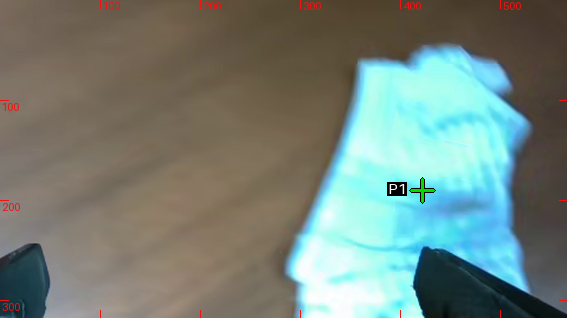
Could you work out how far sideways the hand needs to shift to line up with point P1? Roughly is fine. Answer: Right by 0.13 m
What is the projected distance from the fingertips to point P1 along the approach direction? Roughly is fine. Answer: 0.17 m
